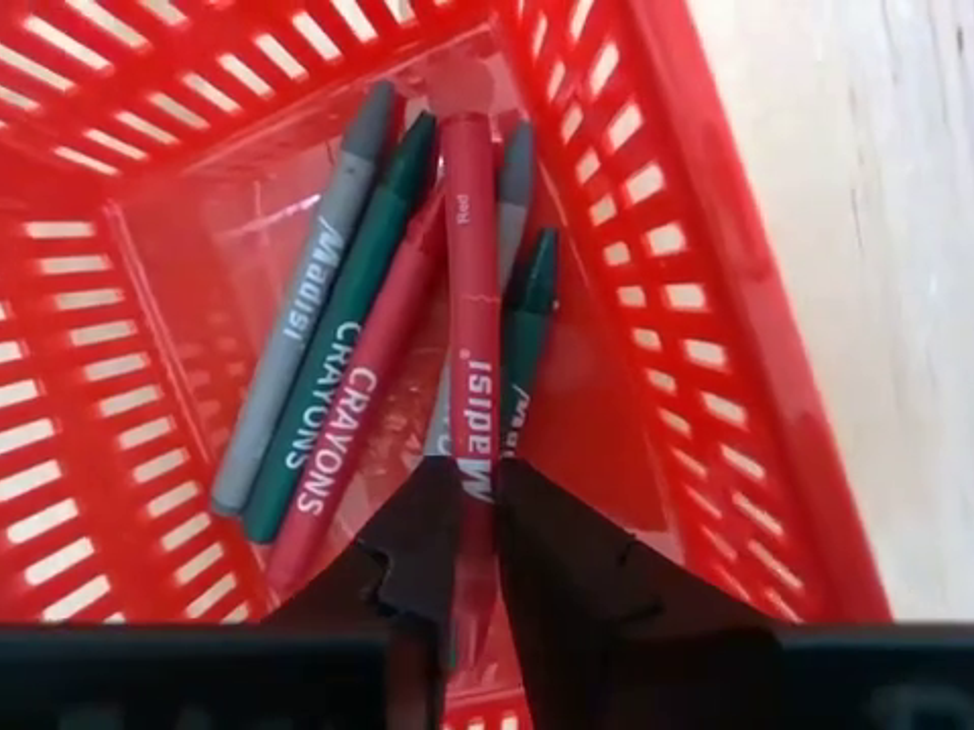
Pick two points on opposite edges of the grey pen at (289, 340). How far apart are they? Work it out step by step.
Physical span ~ 9.0 cm
Edge pixels: (224, 513), (388, 81)
Span in pixels = sqrt((388 - 224)**2 + (513 - 81)**2) = 462 px
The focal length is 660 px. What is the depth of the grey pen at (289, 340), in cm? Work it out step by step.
Depth = focal length * physical span / span in pixels = 660 * 9.0 / 462 = 12.9 cm
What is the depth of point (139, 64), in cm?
10.1
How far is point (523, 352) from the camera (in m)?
0.118
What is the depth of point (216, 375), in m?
0.137
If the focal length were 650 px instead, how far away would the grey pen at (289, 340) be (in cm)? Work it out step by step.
Depth = focal length * physical span / span in pixels = 650 * 9.0 / 462 = 12.7 cm
